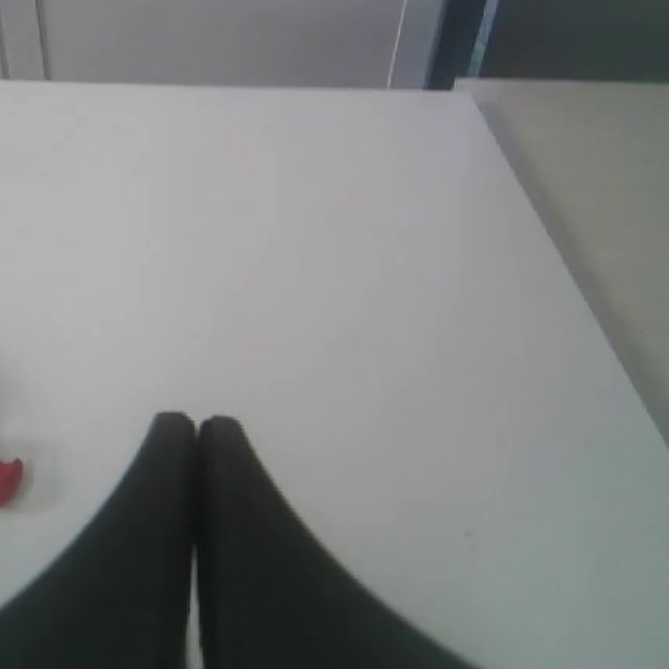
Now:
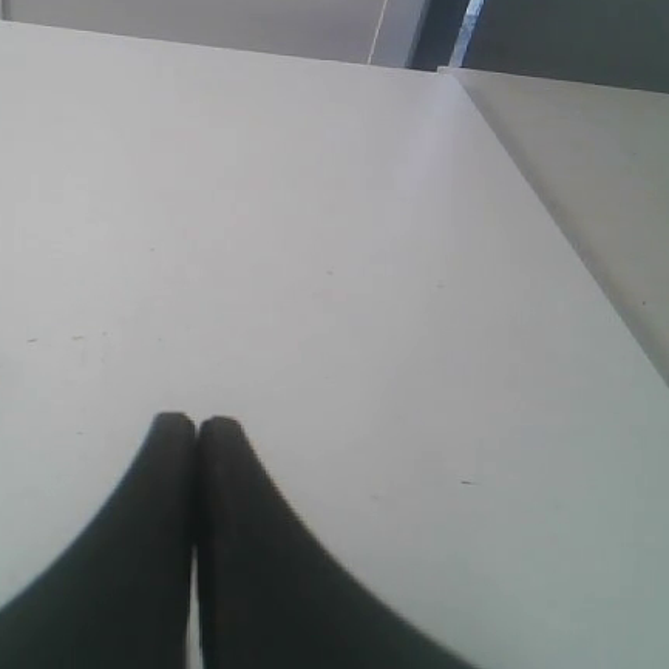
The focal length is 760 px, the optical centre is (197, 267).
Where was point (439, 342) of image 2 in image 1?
[450, 394]
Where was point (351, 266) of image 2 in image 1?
[371, 321]
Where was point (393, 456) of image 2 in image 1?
[409, 511]
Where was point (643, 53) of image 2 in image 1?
[664, 36]
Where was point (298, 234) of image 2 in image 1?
[323, 291]
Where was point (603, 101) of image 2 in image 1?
[619, 102]
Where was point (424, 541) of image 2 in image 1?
[435, 589]
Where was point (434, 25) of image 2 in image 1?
[455, 21]
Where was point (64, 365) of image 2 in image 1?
[127, 445]
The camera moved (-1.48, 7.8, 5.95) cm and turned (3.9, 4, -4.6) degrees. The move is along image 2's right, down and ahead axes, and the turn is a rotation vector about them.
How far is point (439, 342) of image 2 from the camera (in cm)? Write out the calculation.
In image 1: (450, 394)
Lens distortion: small
Corrected for the turn = (450, 394) rotated by (-3.9, -4, 4.6) degrees = (383, 463)
Disparity in y = 463 - 342 = 121 px
Pixels from centre = 463 - 267 = 196 px
Depth = (focal length * move down - pixels from centre * move ahead) / disparity = (760 * 7.8 - 196 * 5.95) / 121 = (5928 - 1166.2) / 121 = 4761.8 / 121 = 39.4 cm
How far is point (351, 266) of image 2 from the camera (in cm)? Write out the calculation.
In image 1: (371, 321)
Lens distortion: small
Corrected for the turn = (371, 321) rotated by (-3.9, -4, 4.6) degrees = (310, 384)
Disparity in y = 384 - 266 = 118 px
Pixels from centre = 384 - 267 = 117 px
Depth = (focal length * move down - pixels from centre * move ahead) / disparity = (760 * 7.8 - 117 * 5.95) / 118 = (5928 - 696.15) / 118 = 5231.85 / 118 = 44.3 cm
